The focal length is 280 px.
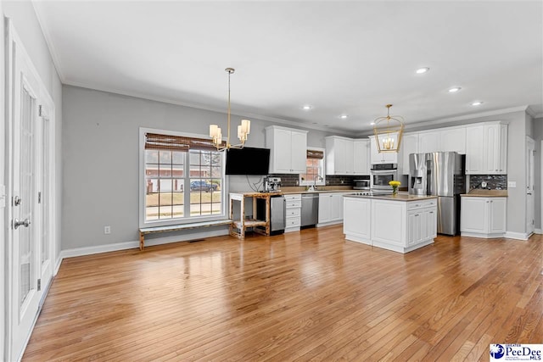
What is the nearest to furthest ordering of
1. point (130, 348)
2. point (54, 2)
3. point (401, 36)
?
point (130, 348)
point (54, 2)
point (401, 36)

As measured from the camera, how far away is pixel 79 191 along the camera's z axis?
4262 millimetres

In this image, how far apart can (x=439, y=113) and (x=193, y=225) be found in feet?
18.8

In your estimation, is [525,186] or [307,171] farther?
[307,171]

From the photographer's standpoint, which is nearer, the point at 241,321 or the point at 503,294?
the point at 241,321

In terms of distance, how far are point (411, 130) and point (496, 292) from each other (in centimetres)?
528

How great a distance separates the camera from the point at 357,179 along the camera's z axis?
8.69 m

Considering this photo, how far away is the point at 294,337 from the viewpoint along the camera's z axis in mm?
2109

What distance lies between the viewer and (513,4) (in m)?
2.28

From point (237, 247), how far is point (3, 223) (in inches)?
136

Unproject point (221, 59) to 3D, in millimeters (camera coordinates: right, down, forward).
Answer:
(-619, -1489, 3379)

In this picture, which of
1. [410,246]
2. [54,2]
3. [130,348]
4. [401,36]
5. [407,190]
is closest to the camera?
[130,348]

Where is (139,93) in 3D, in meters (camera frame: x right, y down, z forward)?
(-2.26, -1.49, 4.71)

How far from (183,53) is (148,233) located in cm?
304

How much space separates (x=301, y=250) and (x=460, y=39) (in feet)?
11.5

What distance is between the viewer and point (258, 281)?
3.23 metres

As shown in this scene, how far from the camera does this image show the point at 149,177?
5000mm

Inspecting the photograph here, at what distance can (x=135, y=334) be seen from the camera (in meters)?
2.15

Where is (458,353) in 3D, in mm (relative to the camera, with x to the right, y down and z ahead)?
(1302, 1204, 1916)

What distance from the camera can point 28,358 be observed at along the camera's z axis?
1.88m

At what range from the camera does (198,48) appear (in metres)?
3.10

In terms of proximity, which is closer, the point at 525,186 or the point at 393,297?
the point at 393,297

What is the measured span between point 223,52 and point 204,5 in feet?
2.78
